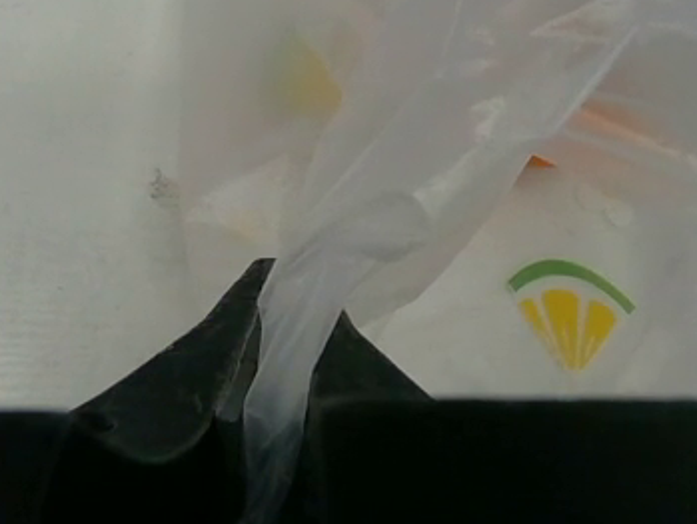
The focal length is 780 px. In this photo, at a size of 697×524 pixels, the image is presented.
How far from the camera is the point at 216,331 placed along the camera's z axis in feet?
0.350

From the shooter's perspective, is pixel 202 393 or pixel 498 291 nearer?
pixel 202 393

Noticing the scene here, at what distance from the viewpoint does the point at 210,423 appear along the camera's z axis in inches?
2.94

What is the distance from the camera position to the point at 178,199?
0.286 meters

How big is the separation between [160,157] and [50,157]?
4.0cm

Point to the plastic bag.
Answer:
(486, 119)

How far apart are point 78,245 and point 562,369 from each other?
0.700ft

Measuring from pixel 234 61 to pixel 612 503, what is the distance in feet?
0.967

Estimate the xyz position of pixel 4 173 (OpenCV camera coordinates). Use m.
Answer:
(-0.116, -0.030, 0.258)

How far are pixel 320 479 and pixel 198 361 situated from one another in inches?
2.53

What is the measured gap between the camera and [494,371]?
33.3 centimetres

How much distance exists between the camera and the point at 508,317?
0.349 metres

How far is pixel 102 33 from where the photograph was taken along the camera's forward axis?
28.8 cm

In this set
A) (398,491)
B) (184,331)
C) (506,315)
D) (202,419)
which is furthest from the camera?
(506,315)

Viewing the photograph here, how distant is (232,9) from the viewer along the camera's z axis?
1.029 feet

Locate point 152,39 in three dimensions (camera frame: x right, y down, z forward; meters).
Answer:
(-0.077, -0.087, 0.297)

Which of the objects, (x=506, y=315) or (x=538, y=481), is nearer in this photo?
(x=538, y=481)

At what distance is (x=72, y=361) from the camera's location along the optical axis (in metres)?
0.255
